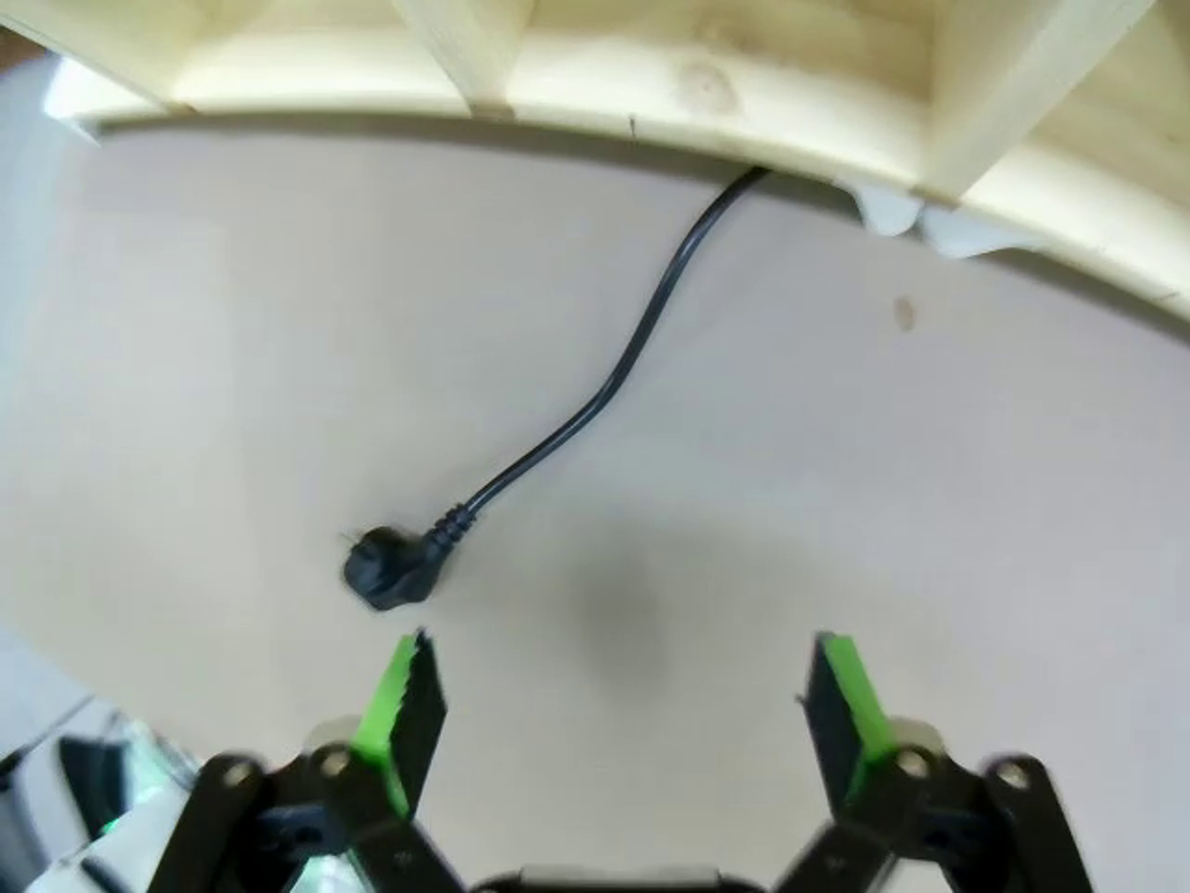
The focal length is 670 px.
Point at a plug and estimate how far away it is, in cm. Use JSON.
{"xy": [395, 566], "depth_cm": 30.0}
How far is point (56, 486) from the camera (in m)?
0.377
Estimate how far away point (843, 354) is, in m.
0.294
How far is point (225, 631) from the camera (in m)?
0.350
